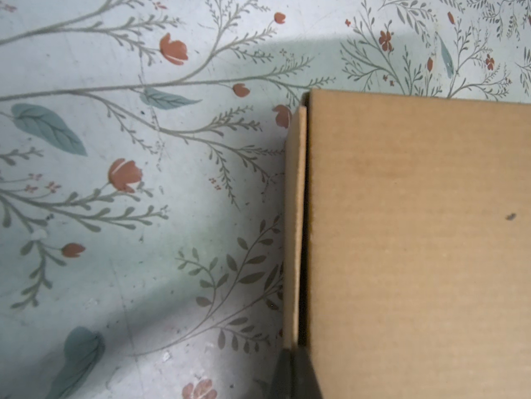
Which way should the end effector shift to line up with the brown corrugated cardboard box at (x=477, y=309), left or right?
right
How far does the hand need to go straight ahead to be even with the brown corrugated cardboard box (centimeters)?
about 0.9 cm
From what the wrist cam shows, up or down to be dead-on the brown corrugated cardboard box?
up
